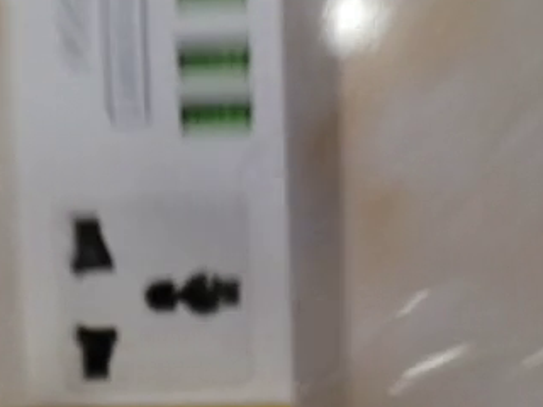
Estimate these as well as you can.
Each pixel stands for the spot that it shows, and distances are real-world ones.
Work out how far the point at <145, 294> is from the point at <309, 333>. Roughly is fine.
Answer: 5 cm.
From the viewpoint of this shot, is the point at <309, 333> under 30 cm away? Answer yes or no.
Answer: Yes.
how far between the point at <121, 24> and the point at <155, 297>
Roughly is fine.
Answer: 5 cm.
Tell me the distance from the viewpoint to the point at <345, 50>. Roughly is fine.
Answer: 19 cm.
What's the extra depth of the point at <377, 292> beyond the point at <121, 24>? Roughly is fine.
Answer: 4 cm.
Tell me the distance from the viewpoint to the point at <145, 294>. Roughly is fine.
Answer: 16 cm.
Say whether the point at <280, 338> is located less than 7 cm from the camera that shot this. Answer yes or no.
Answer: No.
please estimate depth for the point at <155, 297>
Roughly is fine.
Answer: 16 cm.
